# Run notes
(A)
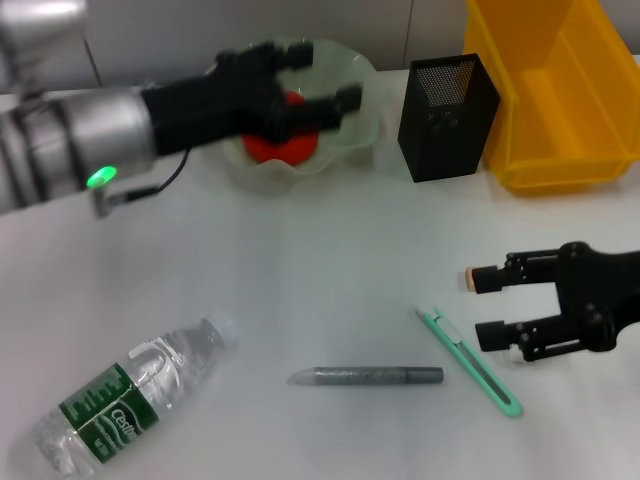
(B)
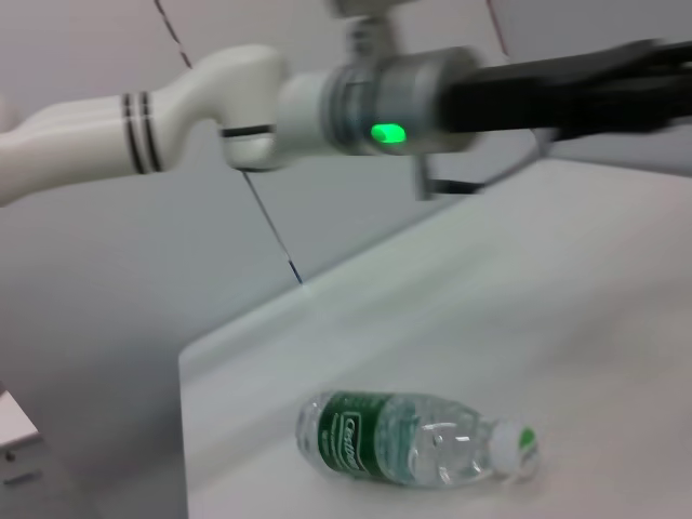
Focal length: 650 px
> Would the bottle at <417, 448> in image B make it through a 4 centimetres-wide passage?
no
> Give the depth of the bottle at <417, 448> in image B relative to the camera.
About 42.7 centimetres from the camera.
